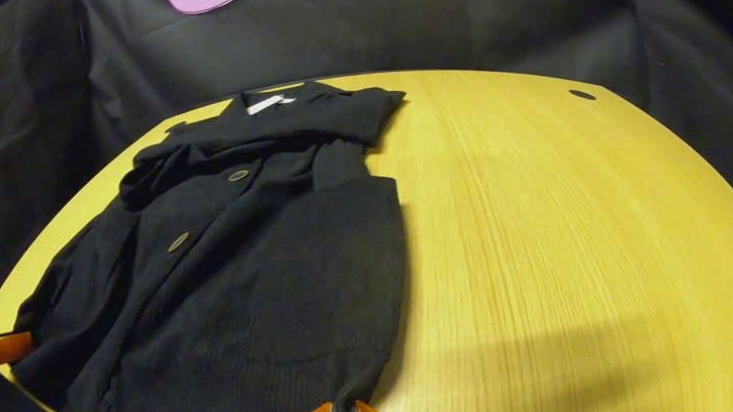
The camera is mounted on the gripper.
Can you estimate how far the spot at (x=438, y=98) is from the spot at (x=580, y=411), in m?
Just about 0.488 m.
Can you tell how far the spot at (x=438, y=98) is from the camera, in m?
It's roughly 0.494 m from the lens.
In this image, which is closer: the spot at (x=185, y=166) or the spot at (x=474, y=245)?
It looks like the spot at (x=474, y=245) is nearer.
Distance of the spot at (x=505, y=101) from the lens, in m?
Estimated at 0.481 m.
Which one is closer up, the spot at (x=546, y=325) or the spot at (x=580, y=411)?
It's the spot at (x=580, y=411).
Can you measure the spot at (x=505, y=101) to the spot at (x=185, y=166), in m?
About 0.459 m.
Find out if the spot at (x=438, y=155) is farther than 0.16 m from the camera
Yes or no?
yes
